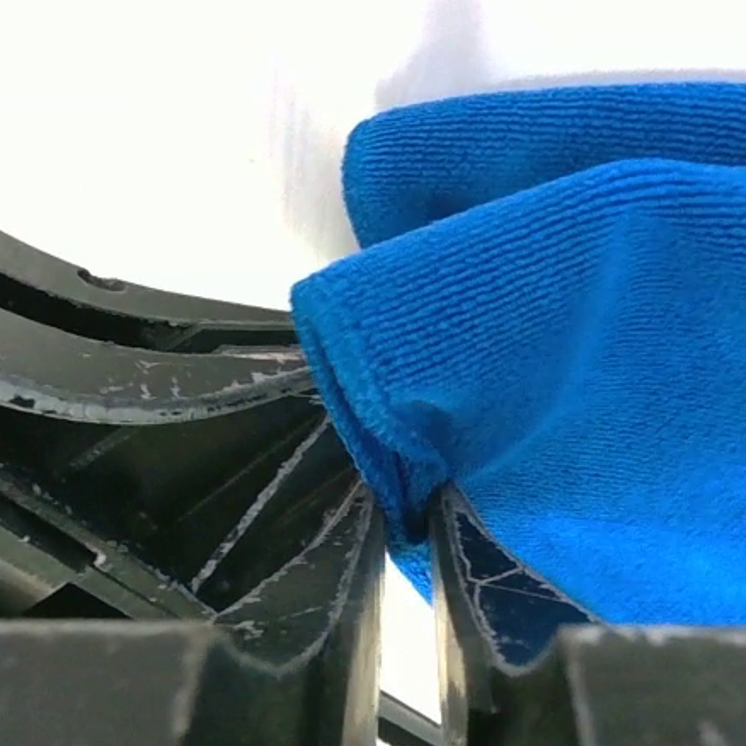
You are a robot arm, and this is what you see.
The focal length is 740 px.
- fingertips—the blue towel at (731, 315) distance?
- Approx. 2.8 in
